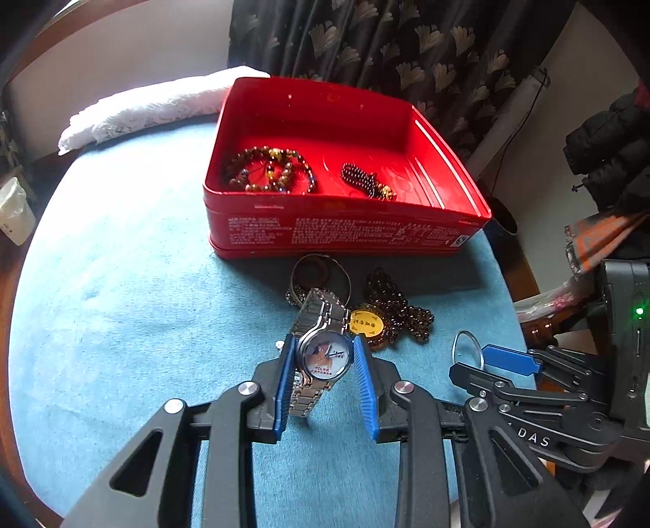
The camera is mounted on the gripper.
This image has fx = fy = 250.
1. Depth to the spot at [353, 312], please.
Roughly 18.2cm
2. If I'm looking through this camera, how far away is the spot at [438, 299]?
Roughly 21.4cm
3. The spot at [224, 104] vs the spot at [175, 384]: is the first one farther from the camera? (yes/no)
Yes
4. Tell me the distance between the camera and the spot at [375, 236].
Roughly 18.9cm
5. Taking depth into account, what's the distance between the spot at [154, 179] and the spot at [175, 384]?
Roughly 19.8cm
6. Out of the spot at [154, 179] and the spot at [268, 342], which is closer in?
The spot at [268, 342]
